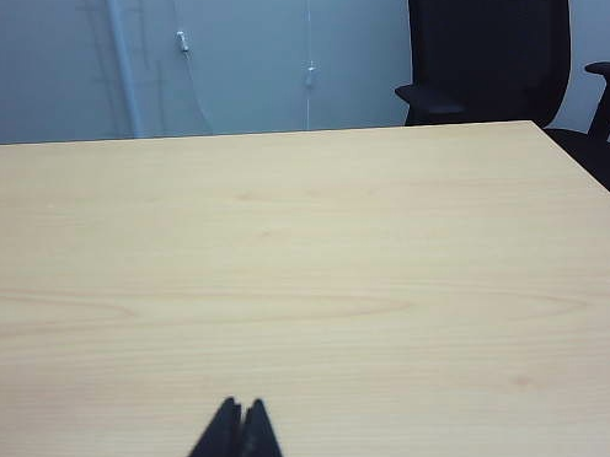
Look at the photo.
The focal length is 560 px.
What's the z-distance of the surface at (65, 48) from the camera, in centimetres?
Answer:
Looks like 177.5 cm.
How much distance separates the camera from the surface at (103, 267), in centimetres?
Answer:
Its depth is about 45.1 cm.
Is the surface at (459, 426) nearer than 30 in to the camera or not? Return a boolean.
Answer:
True
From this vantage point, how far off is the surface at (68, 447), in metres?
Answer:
Maybe 0.297 m.
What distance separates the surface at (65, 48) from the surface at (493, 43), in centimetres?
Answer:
Estimated: 130.3 cm.
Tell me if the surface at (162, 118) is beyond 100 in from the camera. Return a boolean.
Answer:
False
